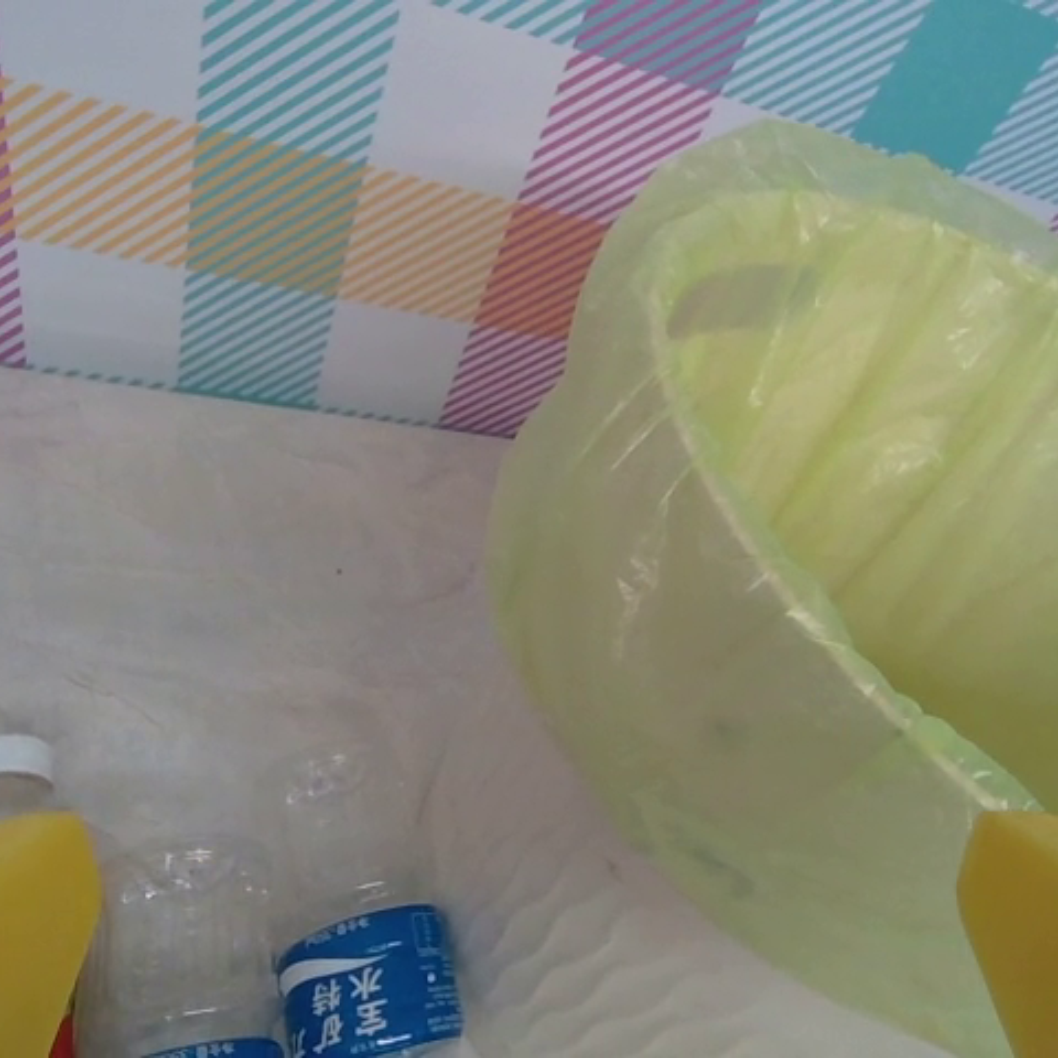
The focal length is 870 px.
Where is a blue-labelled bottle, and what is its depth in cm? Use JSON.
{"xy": [369, 981], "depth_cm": 30.4}
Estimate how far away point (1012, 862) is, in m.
0.09
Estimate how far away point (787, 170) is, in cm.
27.2
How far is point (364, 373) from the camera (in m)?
0.57
